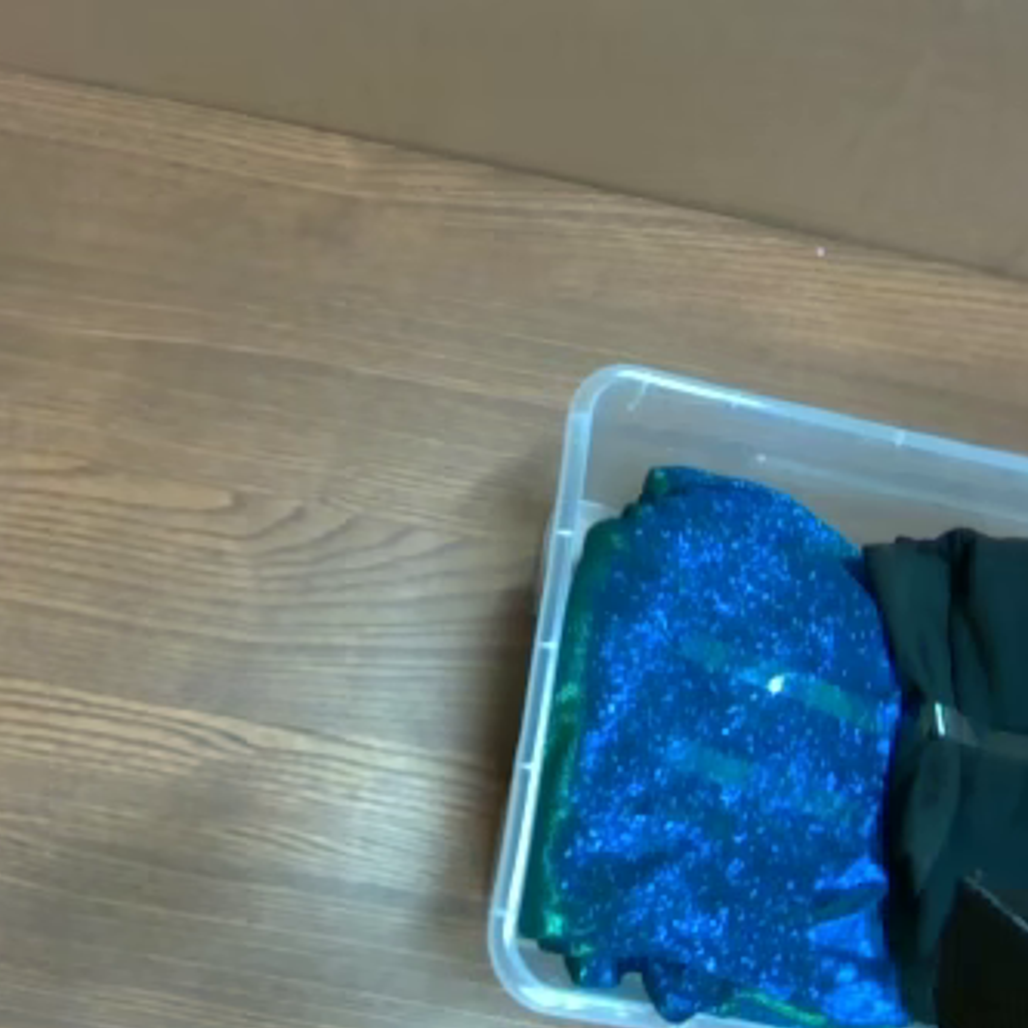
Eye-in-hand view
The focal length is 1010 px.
The blue fabric at [723, 723] less wide than 11cm?
no
What's the overall length of the blue fabric at [723, 723] in centimetres? Round it.
Around 22cm, longest side.
